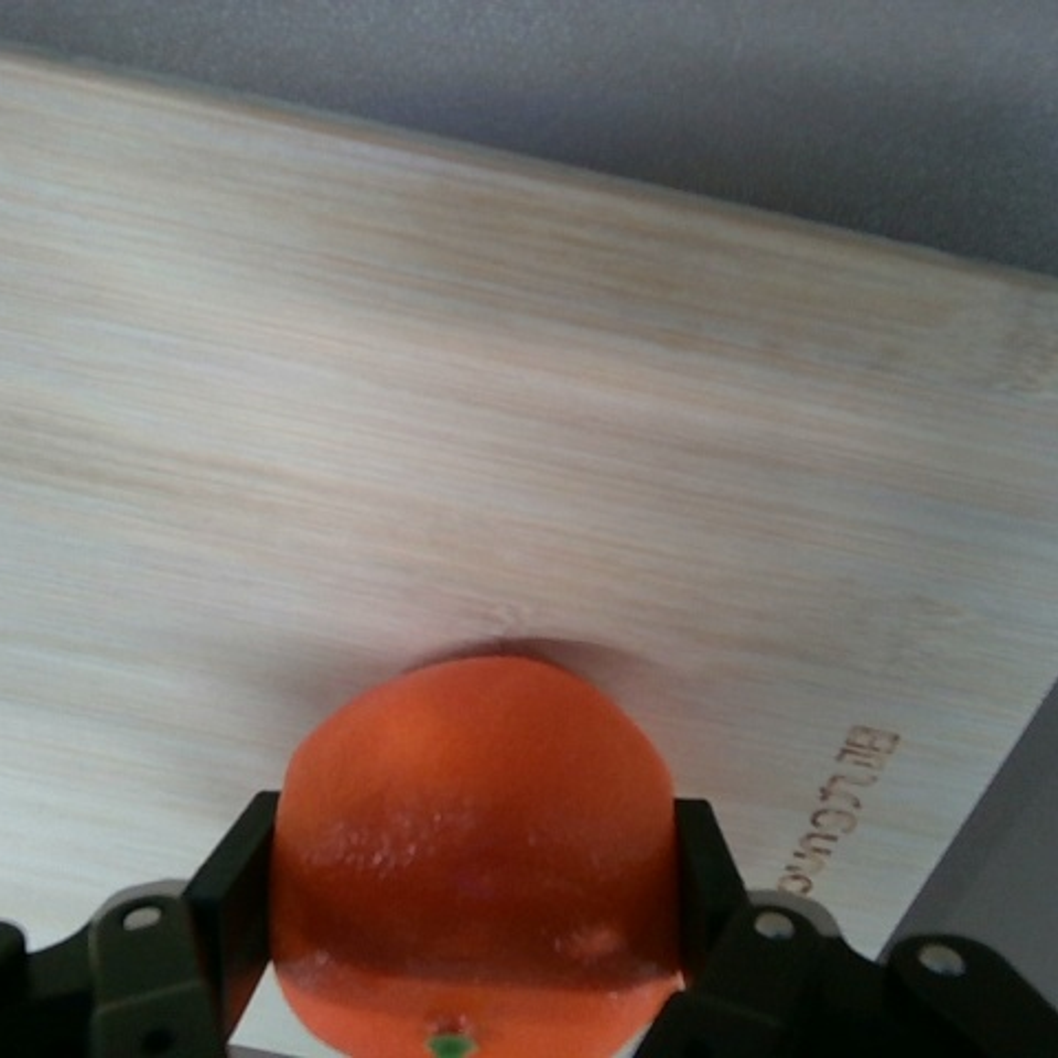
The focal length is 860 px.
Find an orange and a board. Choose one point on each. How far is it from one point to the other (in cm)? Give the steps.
Orange: pixel (472, 876), depth: about 12.3 cm
Board: pixel (236, 408), depth: about 14.3 cm
Offset in the image plane: about 8.2 cm
Depth offset = 14.3 - 12.3 = 2.0 cm
Distance = sqrt(offset in the image plane^2 + depth offset^2) = sqrt(8.2^2 + 2.0^2) = 8.4 cm
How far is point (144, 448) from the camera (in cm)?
14.8
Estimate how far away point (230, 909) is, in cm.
12.2
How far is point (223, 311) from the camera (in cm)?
13.5
